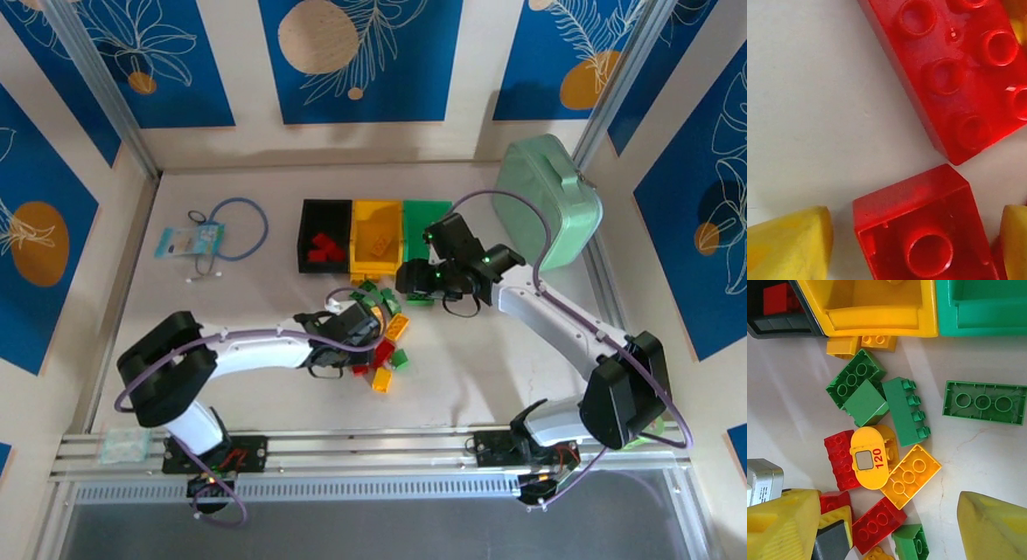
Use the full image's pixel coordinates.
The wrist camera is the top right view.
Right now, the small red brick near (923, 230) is 0.9 centimeters from the gripper tips.
